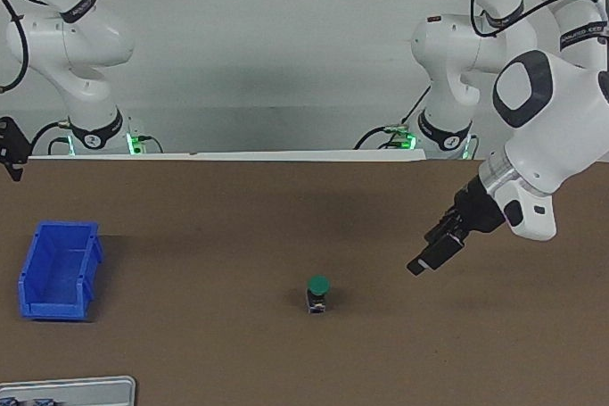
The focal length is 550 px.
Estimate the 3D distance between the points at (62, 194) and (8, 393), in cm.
45.0
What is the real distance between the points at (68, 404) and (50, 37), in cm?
70.7
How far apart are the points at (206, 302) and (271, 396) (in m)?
0.218
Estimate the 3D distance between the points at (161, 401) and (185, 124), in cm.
127.0
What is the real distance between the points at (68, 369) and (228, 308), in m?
0.297
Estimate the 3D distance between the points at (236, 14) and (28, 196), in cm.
85.3
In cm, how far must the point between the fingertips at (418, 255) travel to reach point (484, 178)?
18.1
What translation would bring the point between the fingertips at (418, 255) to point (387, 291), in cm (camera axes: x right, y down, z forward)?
-1.0, 6.4, 18.1
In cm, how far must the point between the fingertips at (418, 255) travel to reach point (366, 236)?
26.1
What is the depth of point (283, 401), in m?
0.912
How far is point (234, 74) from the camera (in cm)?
178.0
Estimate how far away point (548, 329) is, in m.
0.994
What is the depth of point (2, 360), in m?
0.945
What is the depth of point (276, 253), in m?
1.093
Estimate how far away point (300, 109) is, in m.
1.917
